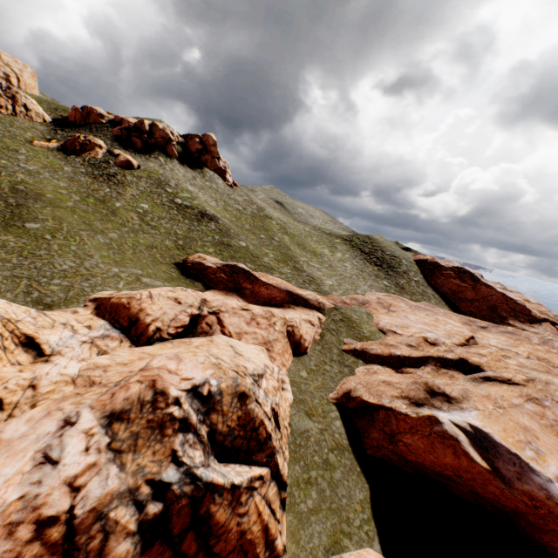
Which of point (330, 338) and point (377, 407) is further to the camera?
point (330, 338)

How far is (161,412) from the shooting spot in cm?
1220

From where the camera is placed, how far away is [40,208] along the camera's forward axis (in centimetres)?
2928

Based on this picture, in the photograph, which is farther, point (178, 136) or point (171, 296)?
point (178, 136)

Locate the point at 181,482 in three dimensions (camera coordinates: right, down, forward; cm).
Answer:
(-378, 792, 1086)

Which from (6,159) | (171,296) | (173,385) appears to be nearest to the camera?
(173,385)

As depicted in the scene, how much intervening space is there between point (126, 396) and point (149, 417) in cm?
160

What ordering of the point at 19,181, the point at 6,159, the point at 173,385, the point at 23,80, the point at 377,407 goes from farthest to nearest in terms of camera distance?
the point at 23,80
the point at 6,159
the point at 19,181
the point at 377,407
the point at 173,385

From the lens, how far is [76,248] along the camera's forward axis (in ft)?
86.3

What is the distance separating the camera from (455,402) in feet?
65.3

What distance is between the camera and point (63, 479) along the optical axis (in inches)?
380

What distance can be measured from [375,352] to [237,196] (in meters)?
43.1

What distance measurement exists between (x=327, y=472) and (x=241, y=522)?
7662 millimetres

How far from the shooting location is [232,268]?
103ft

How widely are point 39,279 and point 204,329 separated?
43.4ft

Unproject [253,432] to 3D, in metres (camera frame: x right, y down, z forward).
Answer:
(-1.33, 7.95, 14.41)

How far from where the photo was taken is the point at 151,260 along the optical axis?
30656 millimetres

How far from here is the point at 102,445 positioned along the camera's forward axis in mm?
11062

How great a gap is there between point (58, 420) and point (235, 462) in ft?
26.7

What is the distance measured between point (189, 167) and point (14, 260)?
40059mm

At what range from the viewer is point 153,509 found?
10125 mm

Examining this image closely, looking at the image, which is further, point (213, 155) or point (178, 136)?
point (213, 155)

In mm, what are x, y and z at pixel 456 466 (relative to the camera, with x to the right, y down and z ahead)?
(10841, 11427, 17047)
